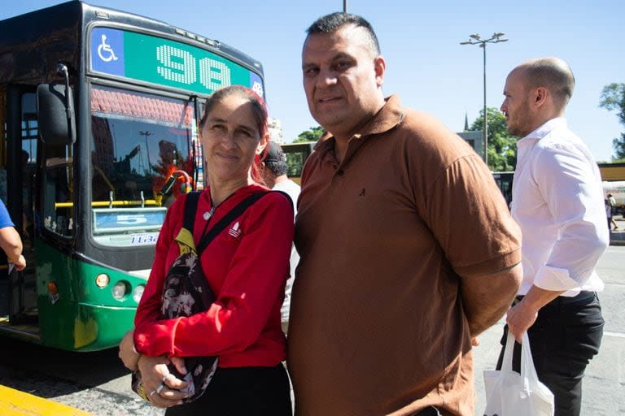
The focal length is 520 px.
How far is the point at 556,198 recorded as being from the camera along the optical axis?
6.93 ft

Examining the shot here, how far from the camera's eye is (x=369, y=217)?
1503mm

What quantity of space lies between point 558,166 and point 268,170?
1567 millimetres

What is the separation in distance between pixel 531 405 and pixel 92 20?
4.31 meters

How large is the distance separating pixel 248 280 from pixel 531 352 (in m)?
1.40

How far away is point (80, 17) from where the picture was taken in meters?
4.36

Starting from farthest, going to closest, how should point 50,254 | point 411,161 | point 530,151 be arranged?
point 50,254
point 530,151
point 411,161

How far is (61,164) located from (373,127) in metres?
3.73

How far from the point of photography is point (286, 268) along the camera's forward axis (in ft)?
5.43

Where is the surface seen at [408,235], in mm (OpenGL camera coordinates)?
(273, -77, -1484)

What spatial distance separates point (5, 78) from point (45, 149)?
98cm

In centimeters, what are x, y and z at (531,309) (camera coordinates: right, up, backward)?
(86, -40, -207)

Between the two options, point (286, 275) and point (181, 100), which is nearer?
point (286, 275)

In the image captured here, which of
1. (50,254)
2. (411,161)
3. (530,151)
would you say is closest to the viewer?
(411,161)

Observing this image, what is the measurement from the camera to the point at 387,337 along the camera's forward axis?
1.48m

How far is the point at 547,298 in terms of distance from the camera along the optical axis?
6.77 ft

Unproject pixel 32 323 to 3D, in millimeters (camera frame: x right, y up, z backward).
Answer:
(-2636, -1090, -4922)

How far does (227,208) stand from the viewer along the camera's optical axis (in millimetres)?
1764

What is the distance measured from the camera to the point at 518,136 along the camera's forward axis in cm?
247

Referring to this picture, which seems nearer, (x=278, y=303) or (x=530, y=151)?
(x=278, y=303)

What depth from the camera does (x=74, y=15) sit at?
439 centimetres

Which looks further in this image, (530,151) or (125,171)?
(125,171)

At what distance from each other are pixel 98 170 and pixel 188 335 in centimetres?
344
